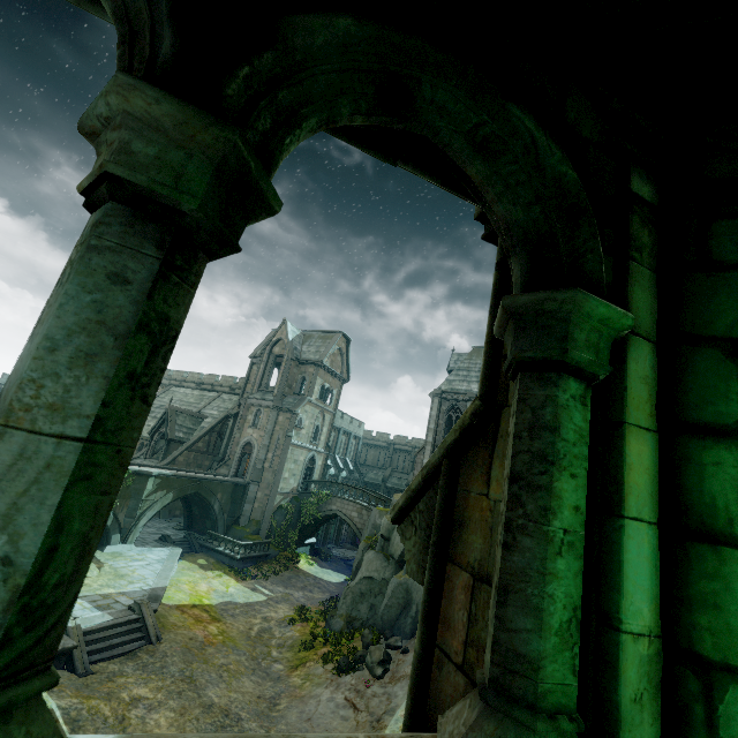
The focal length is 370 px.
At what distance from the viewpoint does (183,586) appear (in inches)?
885

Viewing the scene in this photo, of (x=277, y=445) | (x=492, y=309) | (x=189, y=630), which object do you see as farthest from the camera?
(x=277, y=445)

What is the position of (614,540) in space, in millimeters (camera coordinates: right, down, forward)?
(768, 537, 1157)

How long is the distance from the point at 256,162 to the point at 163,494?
1207 inches

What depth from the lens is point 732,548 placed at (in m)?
1.12

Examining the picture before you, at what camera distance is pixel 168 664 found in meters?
14.4

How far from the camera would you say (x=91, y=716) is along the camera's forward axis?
431 inches

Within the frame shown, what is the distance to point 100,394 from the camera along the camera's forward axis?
0.75 m

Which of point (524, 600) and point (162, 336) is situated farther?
point (524, 600)

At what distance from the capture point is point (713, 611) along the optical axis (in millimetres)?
1092

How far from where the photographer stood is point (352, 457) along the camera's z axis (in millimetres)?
52531

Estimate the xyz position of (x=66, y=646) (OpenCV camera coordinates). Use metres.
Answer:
(-10.42, 9.55, 12.70)

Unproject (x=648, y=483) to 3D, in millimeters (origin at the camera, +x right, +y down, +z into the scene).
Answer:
(928, 381, 1225)

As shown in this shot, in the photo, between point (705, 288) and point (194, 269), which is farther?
point (705, 288)

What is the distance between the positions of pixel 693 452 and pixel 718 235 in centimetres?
86

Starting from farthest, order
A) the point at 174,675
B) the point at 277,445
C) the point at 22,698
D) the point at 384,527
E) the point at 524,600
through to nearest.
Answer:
1. the point at 277,445
2. the point at 384,527
3. the point at 174,675
4. the point at 524,600
5. the point at 22,698

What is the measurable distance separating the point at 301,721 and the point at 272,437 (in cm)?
2453

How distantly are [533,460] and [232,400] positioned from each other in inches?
1796

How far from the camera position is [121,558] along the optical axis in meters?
22.1

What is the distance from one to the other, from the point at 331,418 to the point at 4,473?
4177 cm

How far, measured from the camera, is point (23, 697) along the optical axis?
66 centimetres

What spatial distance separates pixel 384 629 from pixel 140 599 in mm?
11472

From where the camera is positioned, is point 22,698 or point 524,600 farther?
point 524,600
